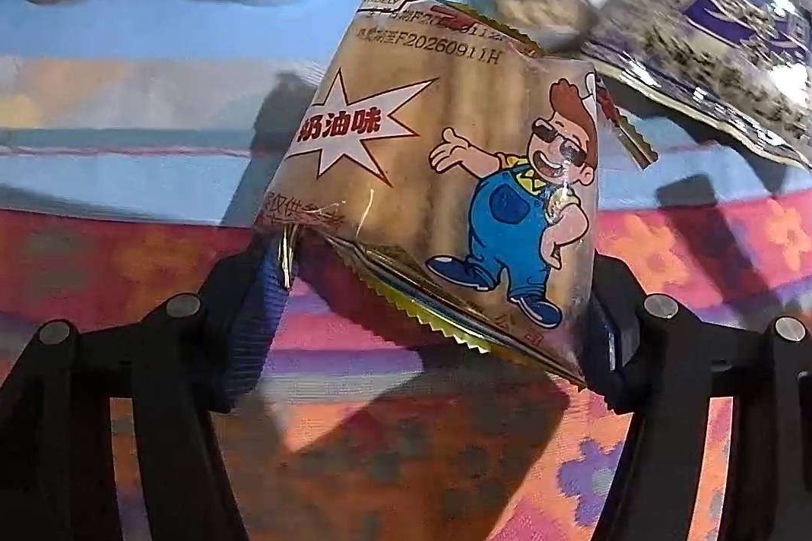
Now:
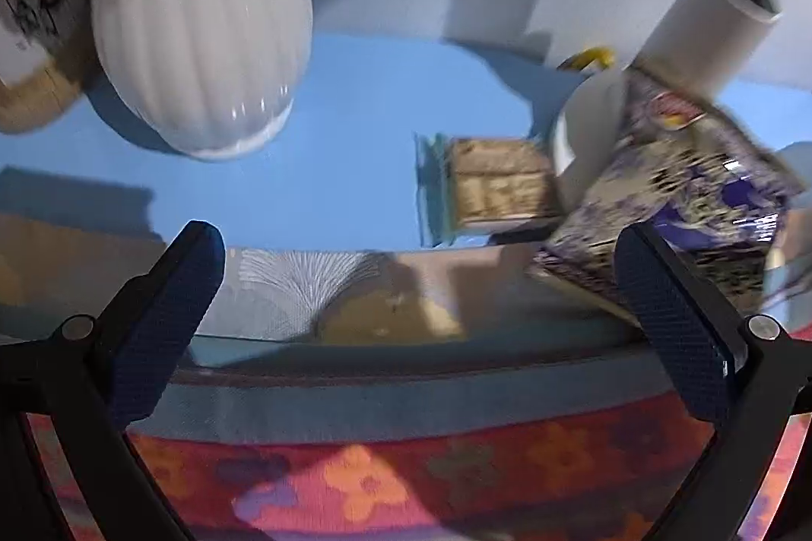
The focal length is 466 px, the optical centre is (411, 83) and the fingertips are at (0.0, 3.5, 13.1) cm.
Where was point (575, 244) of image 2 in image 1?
[620, 33]
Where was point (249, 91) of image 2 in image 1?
out of view
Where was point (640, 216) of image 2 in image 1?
[677, 7]
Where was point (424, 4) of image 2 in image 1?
out of view
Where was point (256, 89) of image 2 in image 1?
out of view
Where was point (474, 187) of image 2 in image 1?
[516, 6]
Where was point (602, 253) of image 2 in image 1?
[648, 40]
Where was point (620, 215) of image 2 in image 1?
[657, 7]
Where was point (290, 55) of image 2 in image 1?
out of view
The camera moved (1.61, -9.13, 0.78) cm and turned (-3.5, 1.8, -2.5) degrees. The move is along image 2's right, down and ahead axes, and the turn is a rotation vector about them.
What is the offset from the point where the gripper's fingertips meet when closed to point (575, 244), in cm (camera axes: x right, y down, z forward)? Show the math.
Same point in image 1: (620, 33)
Lens distortion: too large to triangulate
Estimated depth ≈ 17.8 cm
Right of the camera ≈ 6.9 cm
Down from the camera ≈ 6.7 cm
From the fingertips = (right, down, depth) − fingertips = (6.9, 6.7, 17.8) − (0.0, 3.5, 13.1) = (6.9, 3.2, 4.7) cm
Is that point where the fingertips would close? no
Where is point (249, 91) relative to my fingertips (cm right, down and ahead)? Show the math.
Same point in image 1: out of view, so can't triangulate
Estimated depth ≈ 15.6 cm
Right of the camera ≈ -5.7 cm
Down from the camera ≈ 0.3 cm
From the fingertips = (right, down, depth) − fingertips = (-5.7, 0.3, 15.6) − (0.0, 3.5, 13.1) = (-5.7, -3.2, 2.5) cm
Is that point where the fingertips would close? no
